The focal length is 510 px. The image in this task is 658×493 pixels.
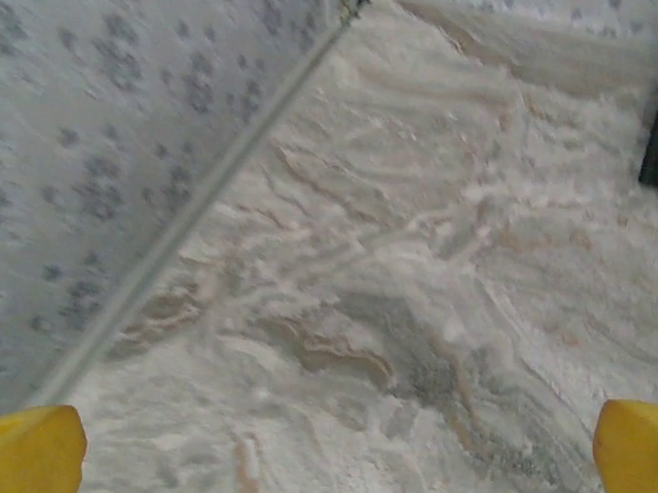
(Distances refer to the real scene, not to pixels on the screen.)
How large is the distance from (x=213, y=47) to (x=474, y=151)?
212 millimetres

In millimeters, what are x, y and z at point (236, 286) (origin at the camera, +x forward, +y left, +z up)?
(321, 58, -25)

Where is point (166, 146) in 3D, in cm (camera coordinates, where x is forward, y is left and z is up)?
(37.5, 11.9, 7.3)

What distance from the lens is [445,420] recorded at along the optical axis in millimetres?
269

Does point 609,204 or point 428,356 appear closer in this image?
point 428,356

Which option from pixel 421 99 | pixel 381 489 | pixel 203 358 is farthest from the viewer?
pixel 421 99

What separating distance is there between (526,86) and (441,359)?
0.251 m

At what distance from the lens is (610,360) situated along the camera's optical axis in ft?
0.926

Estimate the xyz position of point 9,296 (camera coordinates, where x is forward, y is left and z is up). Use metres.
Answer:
(0.291, 0.183, -0.029)

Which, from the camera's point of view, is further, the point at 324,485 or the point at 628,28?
the point at 628,28

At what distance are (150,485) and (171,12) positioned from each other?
286 mm

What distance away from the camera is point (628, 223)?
0.333m

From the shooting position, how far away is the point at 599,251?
1.058ft

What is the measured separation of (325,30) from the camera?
529mm

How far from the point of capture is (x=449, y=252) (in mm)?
327

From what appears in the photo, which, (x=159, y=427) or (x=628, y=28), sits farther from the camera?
(x=628, y=28)

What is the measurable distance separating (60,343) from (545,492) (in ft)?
0.997

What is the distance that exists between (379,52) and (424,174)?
0.484 ft

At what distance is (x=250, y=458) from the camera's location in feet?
0.862

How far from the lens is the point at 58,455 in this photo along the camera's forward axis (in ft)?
0.285

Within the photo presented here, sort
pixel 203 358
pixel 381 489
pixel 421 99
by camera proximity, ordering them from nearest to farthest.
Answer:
pixel 381 489 < pixel 203 358 < pixel 421 99

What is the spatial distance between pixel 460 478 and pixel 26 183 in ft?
0.902

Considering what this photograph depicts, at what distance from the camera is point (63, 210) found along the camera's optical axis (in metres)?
0.306
